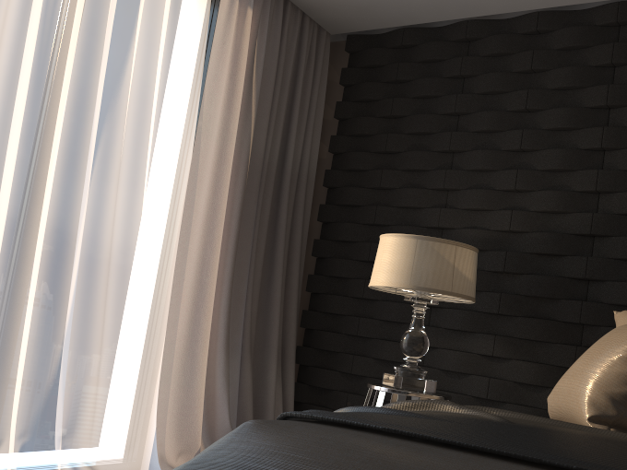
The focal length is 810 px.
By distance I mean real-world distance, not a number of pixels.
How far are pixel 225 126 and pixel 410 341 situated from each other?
1.42 metres

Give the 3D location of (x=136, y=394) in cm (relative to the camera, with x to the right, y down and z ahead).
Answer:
(-79, 72, 370)

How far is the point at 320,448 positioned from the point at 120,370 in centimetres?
206

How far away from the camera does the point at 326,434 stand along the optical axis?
5.80ft

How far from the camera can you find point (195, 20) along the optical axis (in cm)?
384

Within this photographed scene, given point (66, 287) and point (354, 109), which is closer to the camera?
point (66, 287)

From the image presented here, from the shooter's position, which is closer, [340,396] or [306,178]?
[340,396]

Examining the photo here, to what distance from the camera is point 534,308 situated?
3.65 meters

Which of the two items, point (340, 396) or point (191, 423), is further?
point (340, 396)

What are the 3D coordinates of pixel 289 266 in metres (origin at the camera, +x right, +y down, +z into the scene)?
(-0.13, 0.18, 4.49)

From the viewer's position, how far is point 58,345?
10.6ft

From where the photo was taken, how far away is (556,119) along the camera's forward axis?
3.73 meters

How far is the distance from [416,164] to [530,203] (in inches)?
27.0

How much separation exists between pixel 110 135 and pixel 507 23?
2025 millimetres

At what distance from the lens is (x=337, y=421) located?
1856 mm

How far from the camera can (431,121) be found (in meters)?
4.19

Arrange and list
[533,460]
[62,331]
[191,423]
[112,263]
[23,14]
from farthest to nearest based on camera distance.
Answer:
[191,423], [112,263], [62,331], [23,14], [533,460]

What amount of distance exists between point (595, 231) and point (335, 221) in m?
1.50

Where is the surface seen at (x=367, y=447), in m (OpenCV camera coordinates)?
(0.11, 0.44, 1.66)

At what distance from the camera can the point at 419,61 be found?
4.33 meters

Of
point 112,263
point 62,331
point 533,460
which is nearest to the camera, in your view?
point 533,460

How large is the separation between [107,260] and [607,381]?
208 cm

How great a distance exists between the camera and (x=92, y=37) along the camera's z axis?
10.8 feet
